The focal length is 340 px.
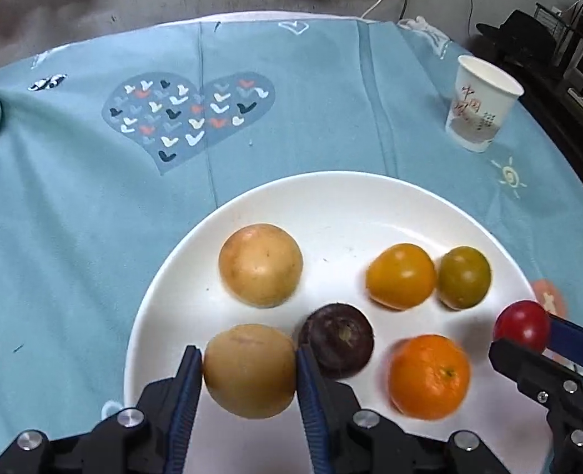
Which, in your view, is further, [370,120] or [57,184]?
[370,120]

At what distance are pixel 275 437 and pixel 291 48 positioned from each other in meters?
0.394

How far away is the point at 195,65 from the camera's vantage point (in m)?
0.331

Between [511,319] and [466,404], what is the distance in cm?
7.3

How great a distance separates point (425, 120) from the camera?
1.089 ft

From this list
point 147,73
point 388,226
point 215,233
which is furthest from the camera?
point 147,73

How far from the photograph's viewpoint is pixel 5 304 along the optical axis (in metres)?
0.171

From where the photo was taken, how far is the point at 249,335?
0.355 feet

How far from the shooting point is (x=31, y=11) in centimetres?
56.1

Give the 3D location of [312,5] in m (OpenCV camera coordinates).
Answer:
(0.084, -0.684, 0.841)

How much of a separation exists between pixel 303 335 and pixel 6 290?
0.678 feet

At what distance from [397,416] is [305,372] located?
0.106 meters

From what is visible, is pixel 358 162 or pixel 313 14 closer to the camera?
pixel 358 162

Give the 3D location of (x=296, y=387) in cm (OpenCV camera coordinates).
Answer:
(0.3, 5.1, 11.0)

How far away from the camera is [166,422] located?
72mm

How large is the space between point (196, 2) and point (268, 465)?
99.9cm

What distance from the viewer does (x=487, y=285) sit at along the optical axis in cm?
19.0

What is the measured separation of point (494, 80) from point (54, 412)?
1.443 ft

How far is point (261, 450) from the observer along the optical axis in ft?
0.492

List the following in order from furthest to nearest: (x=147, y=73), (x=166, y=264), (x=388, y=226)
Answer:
(x=147, y=73) > (x=388, y=226) > (x=166, y=264)

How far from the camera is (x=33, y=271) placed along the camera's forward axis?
0.189 metres

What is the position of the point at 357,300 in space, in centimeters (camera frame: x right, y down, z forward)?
(4.1, 3.8, 20.5)
